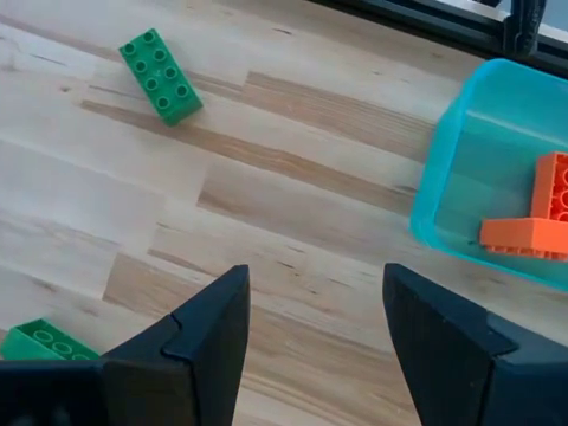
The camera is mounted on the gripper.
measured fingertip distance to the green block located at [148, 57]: 24.7 cm
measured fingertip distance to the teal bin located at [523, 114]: 27.4 cm
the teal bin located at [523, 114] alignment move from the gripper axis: 17.4 cm right and 2.4 cm up
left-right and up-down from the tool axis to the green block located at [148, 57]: 11.2 cm left and 6.5 cm up
